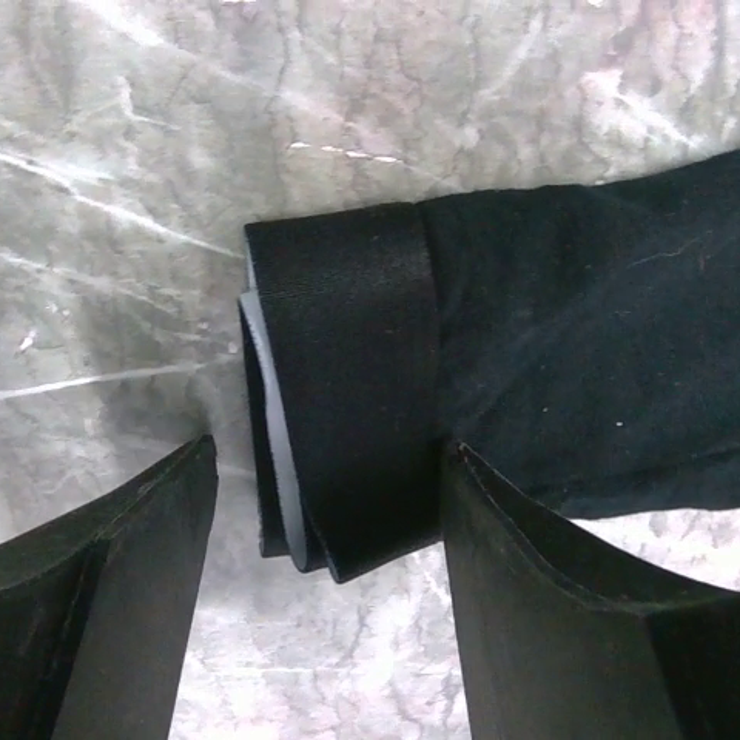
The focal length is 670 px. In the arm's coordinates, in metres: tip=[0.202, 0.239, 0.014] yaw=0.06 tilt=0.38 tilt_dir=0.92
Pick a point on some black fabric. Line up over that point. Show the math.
Black fabric: at (702, 315)
Where the gripper would land: (322, 450)
Gap right in the picture ≈ 0.087 m
Gap up in the picture ≈ 0.024 m
Picture right, in the arm's axes = (cos(yaw), sin(yaw)) = (cos(0.06), sin(0.06)) = (0.998, 0.060)
Picture up, in the arm's axes = (-sin(yaw), cos(yaw)) = (-0.060, 0.998)
Move = gap right * picture right + gap up * picture up = 0.087 * (0.998, 0.060) + 0.024 * (-0.060, 0.998) = (0.085, 0.029) m
Target = tip + move = (0.202, 0.239) + (0.085, 0.029) = (0.287, 0.268) m
Length of the move = sqrt(0.085^2 + 0.029^2) = 0.090 m
Lined up before moving (within 0.02 m)? 0.090 >= 0.02, so no
